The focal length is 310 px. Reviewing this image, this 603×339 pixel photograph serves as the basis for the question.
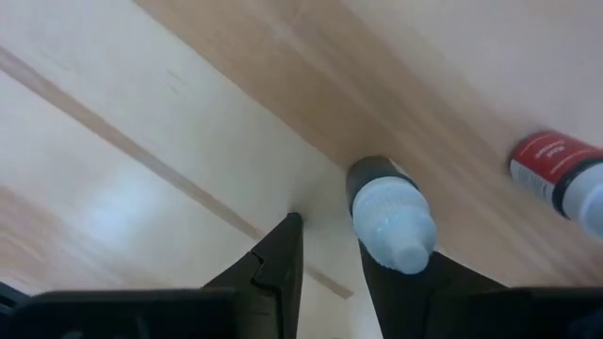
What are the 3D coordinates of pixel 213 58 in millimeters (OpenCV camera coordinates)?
(-25, -32, 87)

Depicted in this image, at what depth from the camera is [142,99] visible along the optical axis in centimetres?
9.3

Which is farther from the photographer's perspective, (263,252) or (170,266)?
(170,266)

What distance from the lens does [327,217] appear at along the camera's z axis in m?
0.11

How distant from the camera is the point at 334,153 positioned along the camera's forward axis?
0.10 meters

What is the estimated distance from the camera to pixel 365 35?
0.08 m

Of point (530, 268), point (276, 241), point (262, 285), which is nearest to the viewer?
point (262, 285)

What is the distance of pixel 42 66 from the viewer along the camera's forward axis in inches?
3.54

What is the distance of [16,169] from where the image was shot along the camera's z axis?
0.10 m

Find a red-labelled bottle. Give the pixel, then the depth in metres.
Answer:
[561, 174], 0.080 metres

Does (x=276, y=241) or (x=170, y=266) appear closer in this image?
(x=276, y=241)

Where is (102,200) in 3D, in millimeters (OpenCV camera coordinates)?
(-70, 10, 106)

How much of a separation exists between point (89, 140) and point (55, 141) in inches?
0.47

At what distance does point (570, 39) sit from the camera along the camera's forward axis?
0.08 meters

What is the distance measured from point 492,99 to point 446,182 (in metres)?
0.03

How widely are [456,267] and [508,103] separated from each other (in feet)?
0.17

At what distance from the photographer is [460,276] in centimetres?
6.2

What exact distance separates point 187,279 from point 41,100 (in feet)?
0.25
